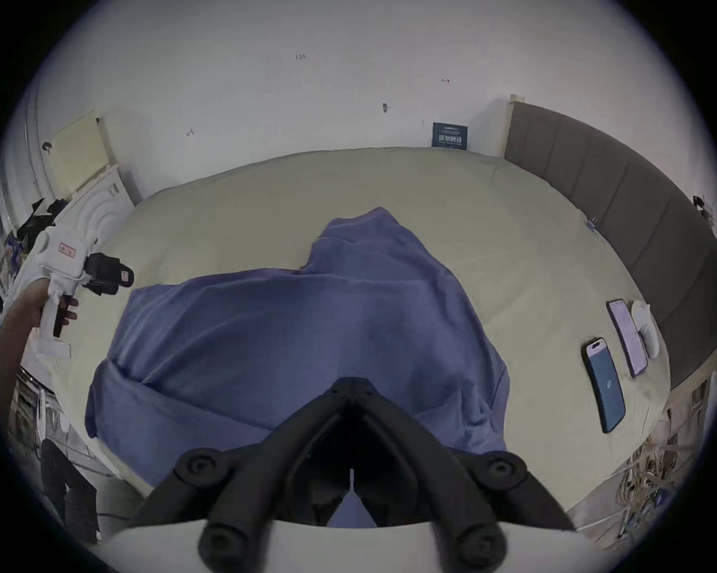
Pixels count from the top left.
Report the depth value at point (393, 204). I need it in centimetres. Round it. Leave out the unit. 43
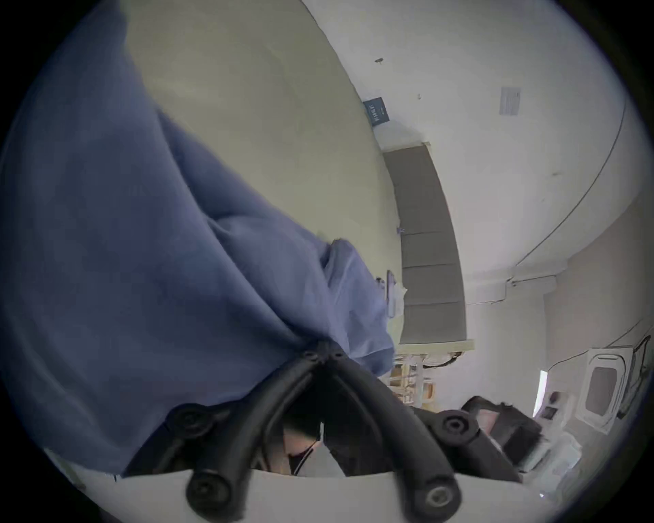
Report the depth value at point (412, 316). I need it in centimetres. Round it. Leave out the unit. 73
